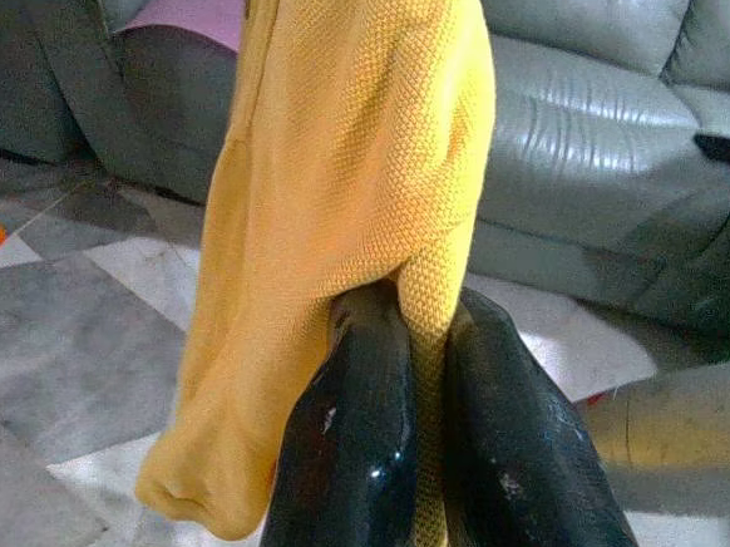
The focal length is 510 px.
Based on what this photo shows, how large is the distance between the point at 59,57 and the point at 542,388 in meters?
1.053

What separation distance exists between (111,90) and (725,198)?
1.102 meters

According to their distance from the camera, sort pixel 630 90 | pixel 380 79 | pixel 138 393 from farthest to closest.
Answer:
pixel 630 90 → pixel 138 393 → pixel 380 79

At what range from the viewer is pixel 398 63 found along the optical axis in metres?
0.076

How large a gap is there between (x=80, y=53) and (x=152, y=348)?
514 millimetres

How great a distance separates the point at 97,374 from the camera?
0.829 m

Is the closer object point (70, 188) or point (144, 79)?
point (144, 79)

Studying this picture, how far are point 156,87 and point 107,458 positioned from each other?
591 millimetres

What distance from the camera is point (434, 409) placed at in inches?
2.95

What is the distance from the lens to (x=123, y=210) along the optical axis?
1.043m

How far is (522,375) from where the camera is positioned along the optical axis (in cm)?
6.4

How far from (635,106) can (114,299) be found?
3.483 ft

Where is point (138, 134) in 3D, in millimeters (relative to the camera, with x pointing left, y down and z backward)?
(419, -257, -936)

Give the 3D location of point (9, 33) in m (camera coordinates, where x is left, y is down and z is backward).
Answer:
(0.603, -0.408, -0.860)

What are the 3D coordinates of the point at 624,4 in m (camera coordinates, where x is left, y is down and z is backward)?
(-0.570, -0.593, -1.075)

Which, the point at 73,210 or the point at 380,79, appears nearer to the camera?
the point at 380,79

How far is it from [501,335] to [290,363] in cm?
4.8

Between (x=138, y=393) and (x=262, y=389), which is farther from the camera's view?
(x=138, y=393)

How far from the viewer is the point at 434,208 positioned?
0.073 meters

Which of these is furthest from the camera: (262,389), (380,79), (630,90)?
(630,90)

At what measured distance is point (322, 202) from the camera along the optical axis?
9.6 cm

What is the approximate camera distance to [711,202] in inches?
34.22

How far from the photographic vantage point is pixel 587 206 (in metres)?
0.886
